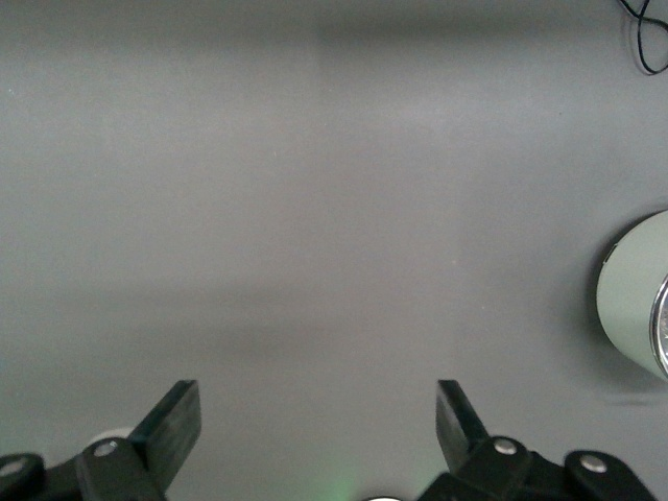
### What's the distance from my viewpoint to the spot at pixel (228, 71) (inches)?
22.2 in.

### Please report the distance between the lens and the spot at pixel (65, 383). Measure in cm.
67.9 cm.

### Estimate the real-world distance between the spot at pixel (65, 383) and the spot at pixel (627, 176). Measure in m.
0.941 m.

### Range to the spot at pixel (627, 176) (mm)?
568 mm.

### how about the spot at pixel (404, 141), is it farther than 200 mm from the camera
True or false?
True.

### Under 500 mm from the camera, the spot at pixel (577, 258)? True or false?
False.

